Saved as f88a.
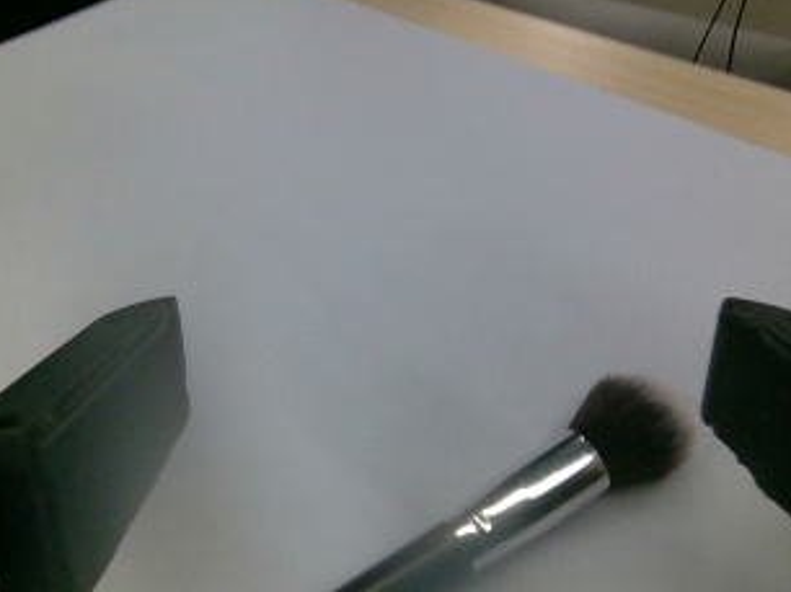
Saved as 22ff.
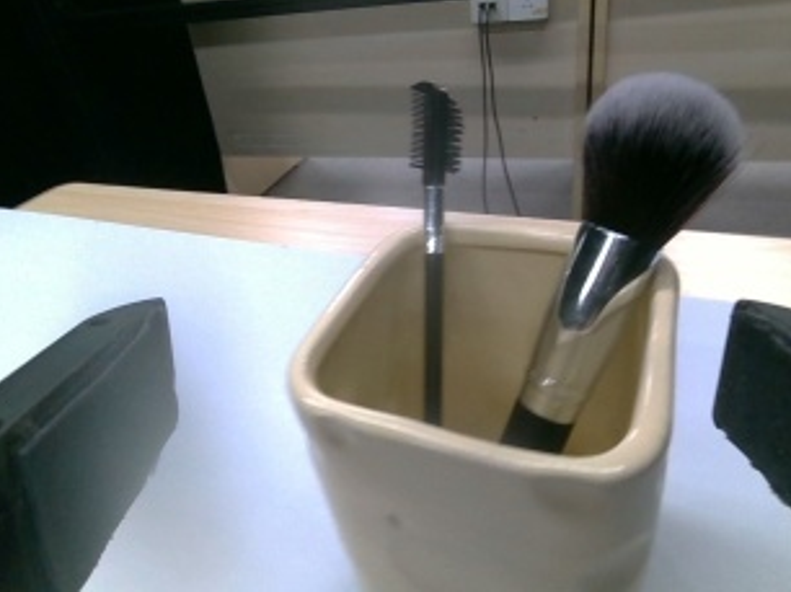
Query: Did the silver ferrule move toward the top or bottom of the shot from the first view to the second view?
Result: top
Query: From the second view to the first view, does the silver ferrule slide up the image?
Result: no
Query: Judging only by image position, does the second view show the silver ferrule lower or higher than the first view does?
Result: higher
